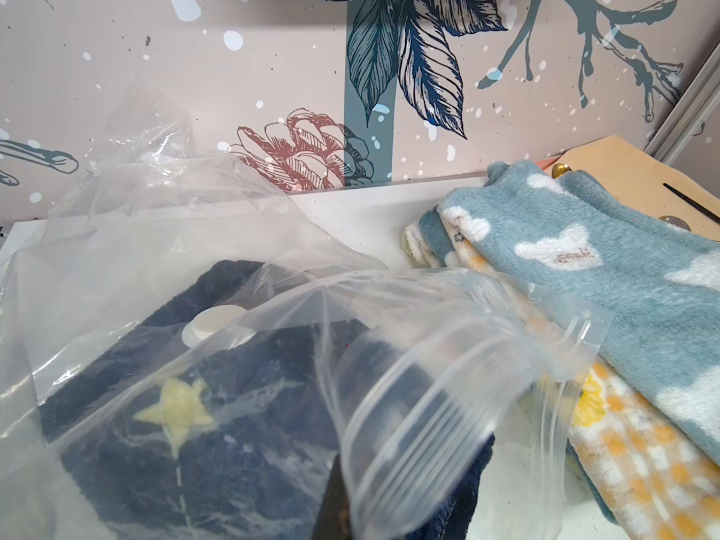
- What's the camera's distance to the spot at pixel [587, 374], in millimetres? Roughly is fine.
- approximately 283 millimeters
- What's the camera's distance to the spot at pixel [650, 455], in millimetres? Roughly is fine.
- approximately 261 millimeters
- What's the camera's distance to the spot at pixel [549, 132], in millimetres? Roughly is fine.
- approximately 692 millimeters
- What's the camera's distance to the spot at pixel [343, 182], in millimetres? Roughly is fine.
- approximately 637 millimeters
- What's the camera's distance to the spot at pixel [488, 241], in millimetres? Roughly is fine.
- approximately 346 millimeters
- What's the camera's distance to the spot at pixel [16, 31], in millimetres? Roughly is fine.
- approximately 390 millimeters
